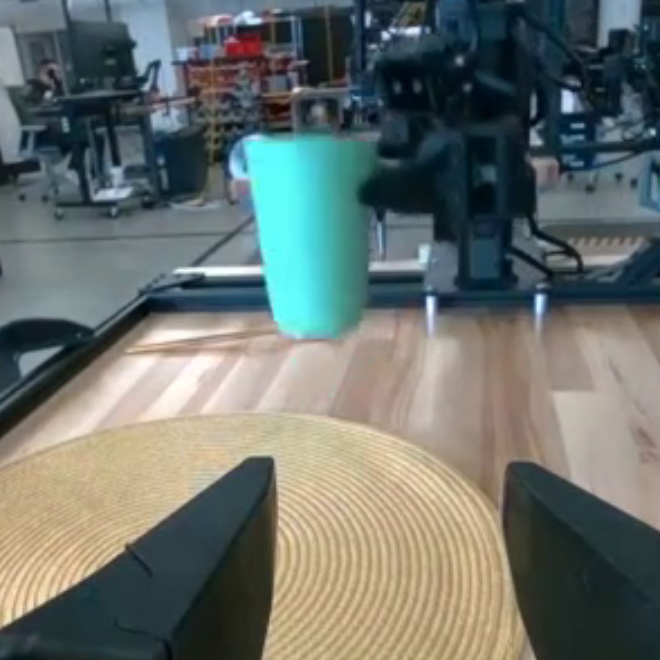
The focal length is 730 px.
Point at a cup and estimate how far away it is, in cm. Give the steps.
Location: (315, 230)
Opposite edges: (309, 133), (309, 337)
Size in pixels = 337 − 133 = 204 px
True size ≈ 12.7 cm
Distance = focal length × true size ÷ size in pixels = 730 × 12.7 ÷ 204 = 45.4 cm
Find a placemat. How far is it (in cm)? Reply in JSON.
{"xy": [355, 569], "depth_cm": 36.8}
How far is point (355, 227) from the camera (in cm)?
45.1
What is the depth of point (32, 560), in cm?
39.4
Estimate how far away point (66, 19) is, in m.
4.442
